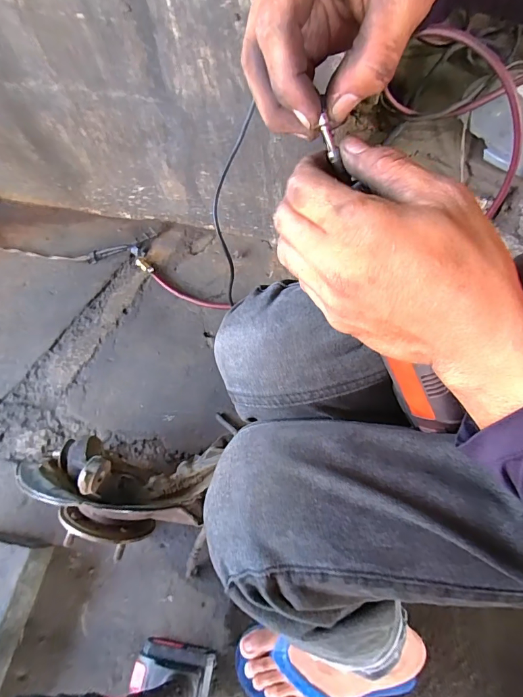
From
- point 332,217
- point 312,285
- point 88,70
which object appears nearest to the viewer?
point 332,217

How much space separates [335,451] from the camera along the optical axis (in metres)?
0.261

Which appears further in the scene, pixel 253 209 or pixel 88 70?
pixel 253 209

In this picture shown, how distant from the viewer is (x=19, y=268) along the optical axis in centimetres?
91.4

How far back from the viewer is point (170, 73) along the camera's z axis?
0.566 metres

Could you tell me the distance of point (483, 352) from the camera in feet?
0.598

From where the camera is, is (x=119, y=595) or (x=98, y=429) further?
(x=98, y=429)

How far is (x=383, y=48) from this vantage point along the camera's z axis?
17.2 cm

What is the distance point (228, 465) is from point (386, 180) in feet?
0.686

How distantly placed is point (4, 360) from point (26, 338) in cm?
5.6

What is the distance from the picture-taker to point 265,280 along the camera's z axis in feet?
2.747

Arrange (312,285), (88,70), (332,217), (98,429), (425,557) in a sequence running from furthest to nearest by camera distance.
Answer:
(98,429) → (88,70) → (425,557) → (312,285) → (332,217)

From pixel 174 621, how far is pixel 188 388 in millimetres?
360

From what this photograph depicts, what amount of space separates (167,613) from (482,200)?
84.5 cm

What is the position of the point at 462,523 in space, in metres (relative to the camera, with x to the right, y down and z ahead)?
(0.126, 0.108, 0.242)

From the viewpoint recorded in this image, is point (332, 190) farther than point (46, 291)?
No

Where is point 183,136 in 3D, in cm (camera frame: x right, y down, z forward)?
(-13.7, -37.8, 67.0)

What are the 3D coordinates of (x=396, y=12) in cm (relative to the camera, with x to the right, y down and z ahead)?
(6.3, -15.7, 16.7)

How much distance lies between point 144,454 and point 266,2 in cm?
68.2

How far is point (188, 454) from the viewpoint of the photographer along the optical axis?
2.311 feet

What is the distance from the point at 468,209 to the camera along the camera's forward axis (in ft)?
0.573

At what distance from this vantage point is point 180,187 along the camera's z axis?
79.4cm

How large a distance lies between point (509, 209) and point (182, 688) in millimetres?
870
